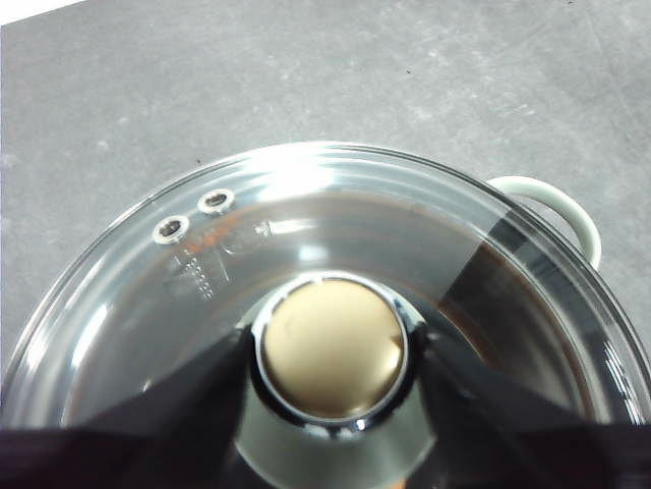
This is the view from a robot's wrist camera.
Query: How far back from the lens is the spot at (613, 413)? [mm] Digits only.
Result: 170
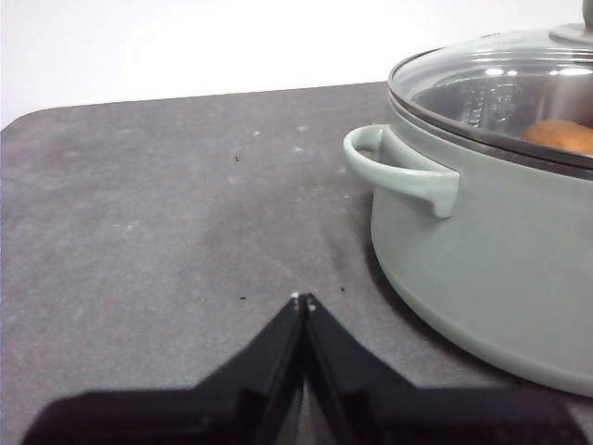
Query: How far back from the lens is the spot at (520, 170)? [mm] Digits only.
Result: 174
